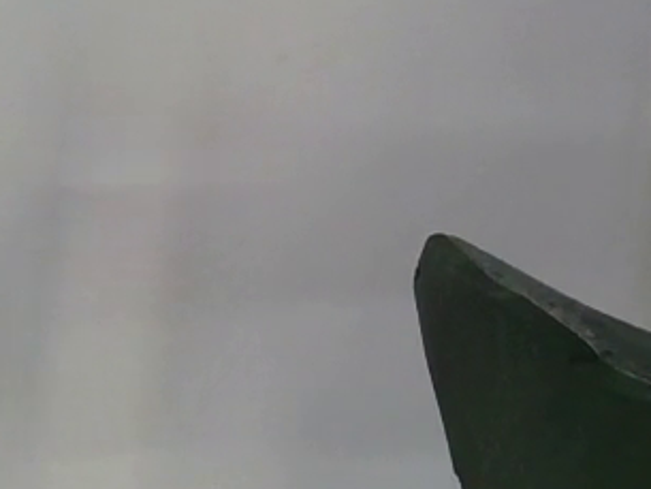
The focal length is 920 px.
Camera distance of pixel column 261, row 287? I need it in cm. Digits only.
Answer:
22.3
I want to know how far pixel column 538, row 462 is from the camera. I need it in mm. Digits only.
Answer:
113
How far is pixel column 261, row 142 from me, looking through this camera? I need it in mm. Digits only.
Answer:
212
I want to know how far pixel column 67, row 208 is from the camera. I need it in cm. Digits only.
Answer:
19.2
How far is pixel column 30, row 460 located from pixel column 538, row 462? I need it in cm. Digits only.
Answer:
13.0
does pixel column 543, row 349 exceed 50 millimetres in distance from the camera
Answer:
Yes.
